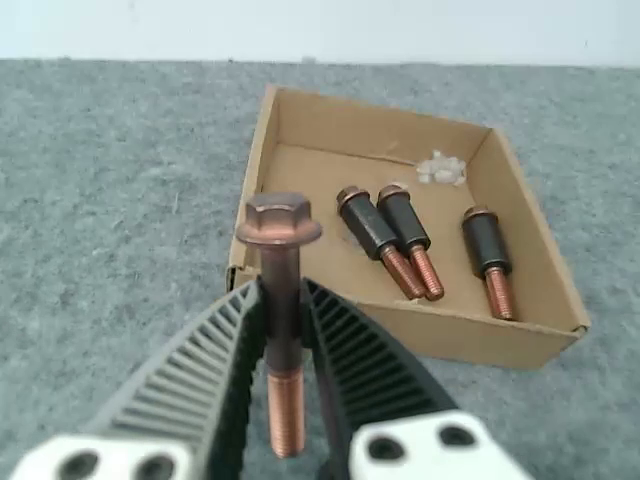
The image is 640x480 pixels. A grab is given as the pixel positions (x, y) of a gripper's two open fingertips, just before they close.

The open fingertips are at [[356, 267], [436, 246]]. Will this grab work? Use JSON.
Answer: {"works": true}

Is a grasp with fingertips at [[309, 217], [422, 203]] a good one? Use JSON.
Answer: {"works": true}

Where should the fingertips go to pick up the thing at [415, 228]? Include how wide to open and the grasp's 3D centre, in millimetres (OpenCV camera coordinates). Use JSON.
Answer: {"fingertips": [[341, 254], [437, 243]], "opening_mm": 59, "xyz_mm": [40, 4, 250]}

